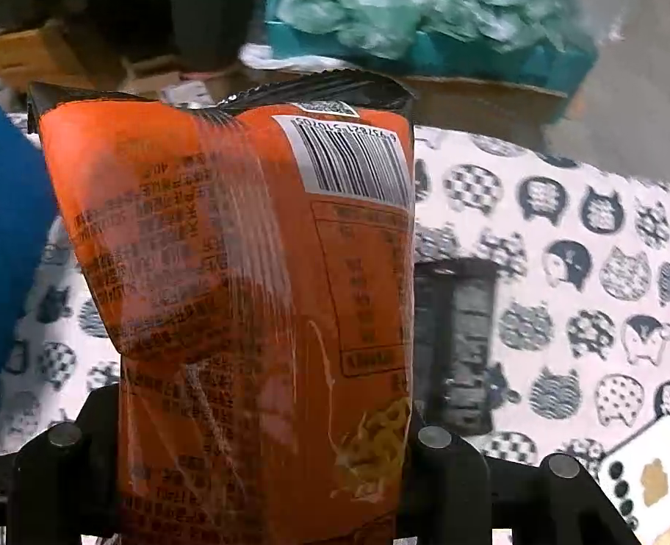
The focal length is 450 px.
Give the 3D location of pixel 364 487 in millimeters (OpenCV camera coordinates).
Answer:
(6, 37, 72)

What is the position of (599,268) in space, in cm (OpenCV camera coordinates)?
(19.5, 0.1, 29.1)

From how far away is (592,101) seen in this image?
80.4 cm

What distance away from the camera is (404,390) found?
79mm

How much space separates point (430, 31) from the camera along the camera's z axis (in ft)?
1.20

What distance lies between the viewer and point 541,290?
0.29 m

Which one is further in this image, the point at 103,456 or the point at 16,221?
the point at 16,221

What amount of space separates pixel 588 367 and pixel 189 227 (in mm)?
297

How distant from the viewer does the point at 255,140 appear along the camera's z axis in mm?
76

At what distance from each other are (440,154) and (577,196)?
10.8cm

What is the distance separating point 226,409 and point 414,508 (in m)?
0.04

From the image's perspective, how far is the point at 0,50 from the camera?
2.238 ft

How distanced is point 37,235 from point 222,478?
321mm

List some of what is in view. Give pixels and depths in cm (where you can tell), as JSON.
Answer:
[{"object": "white card", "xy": [649, 490]}, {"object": "orange snack bag", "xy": [239, 321], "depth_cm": 7.1}, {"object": "cat-print tablecloth", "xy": [634, 291], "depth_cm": 28.3}]

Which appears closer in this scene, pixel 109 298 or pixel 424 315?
pixel 109 298

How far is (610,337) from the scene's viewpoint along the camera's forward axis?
280 mm

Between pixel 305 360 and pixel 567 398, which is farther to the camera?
pixel 567 398

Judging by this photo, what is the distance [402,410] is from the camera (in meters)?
0.08
